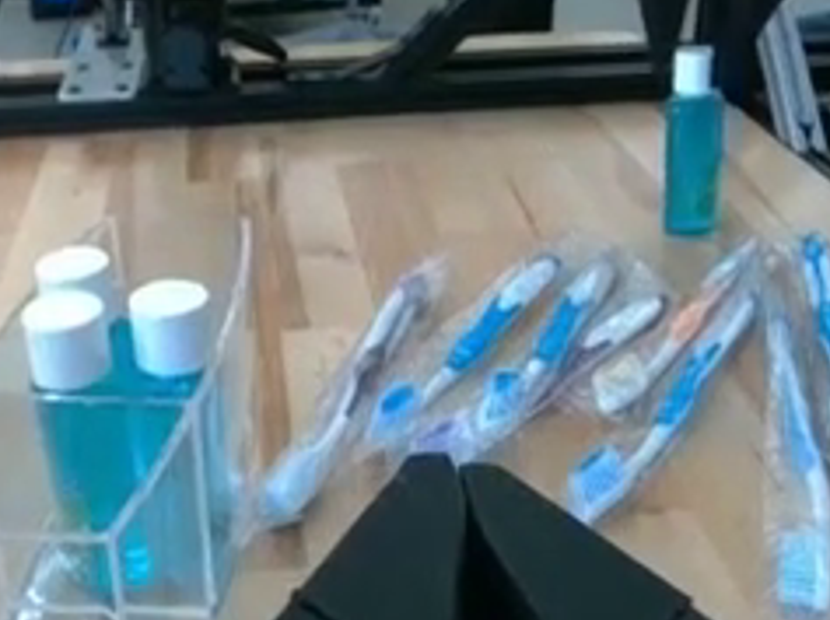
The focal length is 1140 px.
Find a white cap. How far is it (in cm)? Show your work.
Position in the image: (169, 310)
Opposite edges: (169, 281), (169, 376)
Size in the image = 376 - 281 = 95 px
Physical size ≈ 2.6 cm
Depth = focal length · physical size / size in the image = 1140 · 2.6 / 95 = 31.2 cm
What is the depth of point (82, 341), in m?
0.30
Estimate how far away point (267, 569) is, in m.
0.34
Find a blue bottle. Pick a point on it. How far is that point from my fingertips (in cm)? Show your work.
Where the fingertips would meet: pixel (458, 510), depth ≈ 11.0 cm
Blue bottle: pixel (698, 106), depth ≈ 50.7 cm
Ahead = object depth - fingertip depth = 50.7 - 11.0 = 39.7 cm
Right of the fingertips ≈ 14.4 cm
Down from the fingertips ≈ -11.1 cm
Distance = √(ahead² + right² + down²) = √(39.7² + 14.4² + (-11.1)²) = 43.7 cm
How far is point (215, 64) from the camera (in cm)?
69.2
